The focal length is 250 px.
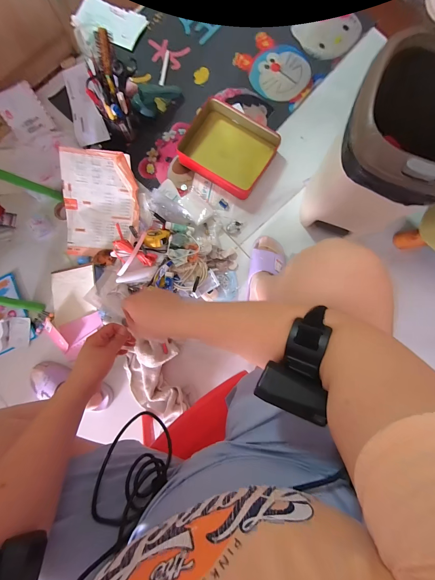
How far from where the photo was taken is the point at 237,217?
746 mm

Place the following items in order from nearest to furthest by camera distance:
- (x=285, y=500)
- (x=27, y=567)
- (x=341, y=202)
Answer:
(x=285, y=500)
(x=27, y=567)
(x=341, y=202)

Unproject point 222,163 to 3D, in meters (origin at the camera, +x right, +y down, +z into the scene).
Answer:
(0.015, -0.382, 0.753)

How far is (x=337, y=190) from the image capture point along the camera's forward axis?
577 mm

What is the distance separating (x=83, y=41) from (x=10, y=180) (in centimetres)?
50.8

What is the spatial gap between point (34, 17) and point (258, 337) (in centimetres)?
109.5

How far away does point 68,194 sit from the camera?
71.3 centimetres

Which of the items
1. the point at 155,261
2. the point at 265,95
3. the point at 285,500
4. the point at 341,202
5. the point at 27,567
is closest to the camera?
the point at 285,500

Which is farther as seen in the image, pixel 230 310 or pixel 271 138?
pixel 271 138

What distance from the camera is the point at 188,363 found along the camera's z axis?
691 mm

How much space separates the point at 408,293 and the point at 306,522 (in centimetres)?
83.0

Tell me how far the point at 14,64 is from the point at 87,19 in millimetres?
276

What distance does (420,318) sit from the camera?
77.7 cm

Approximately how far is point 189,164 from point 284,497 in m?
0.76

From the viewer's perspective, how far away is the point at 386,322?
0.30m

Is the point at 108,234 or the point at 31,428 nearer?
the point at 31,428

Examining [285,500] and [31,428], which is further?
[31,428]

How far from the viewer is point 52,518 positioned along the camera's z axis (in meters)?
0.28

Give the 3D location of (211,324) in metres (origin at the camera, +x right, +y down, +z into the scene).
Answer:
(-0.007, 0.040, 0.295)

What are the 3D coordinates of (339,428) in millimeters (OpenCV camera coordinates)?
(91, 103, 186)

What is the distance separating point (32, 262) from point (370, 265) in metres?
0.87

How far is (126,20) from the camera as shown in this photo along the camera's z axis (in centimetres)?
80.0

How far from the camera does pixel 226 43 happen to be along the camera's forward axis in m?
0.78
